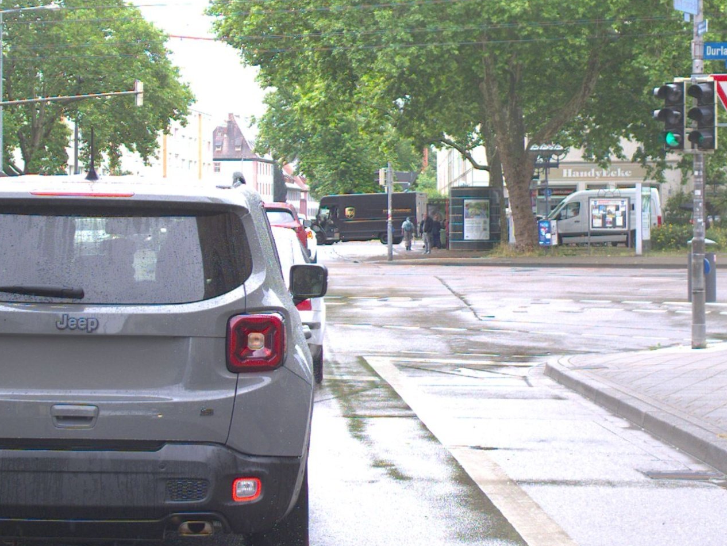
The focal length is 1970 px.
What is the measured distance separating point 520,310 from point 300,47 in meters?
41.6

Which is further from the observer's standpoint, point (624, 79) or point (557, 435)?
point (624, 79)

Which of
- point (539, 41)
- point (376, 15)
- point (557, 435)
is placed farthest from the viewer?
point (539, 41)

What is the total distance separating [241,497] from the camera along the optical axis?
22.8ft

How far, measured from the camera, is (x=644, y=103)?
75558 millimetres

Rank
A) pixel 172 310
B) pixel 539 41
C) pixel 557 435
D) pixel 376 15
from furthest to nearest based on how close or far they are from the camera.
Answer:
pixel 539 41
pixel 376 15
pixel 557 435
pixel 172 310

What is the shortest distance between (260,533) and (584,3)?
5805cm

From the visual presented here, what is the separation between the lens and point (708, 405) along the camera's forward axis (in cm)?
1502

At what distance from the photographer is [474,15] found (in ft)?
211

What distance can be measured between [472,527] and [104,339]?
3365 mm

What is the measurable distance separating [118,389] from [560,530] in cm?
349

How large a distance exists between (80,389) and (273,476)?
29.8 inches

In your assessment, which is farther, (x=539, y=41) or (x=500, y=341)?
(x=539, y=41)

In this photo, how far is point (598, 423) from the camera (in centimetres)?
1510

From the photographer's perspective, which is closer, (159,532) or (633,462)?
(159,532)

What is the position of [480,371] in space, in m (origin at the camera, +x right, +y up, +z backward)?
(1.19, -0.99, -20.05)

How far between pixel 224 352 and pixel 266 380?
0.24 m

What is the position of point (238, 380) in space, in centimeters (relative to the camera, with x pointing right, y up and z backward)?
(-45, -38, -709)

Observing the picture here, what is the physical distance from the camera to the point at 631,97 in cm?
7595

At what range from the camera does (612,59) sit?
6992cm

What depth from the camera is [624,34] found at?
6950 centimetres

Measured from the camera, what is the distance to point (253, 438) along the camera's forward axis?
7085mm

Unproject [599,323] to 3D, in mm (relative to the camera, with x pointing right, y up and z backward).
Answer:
(3347, -708, -27990)
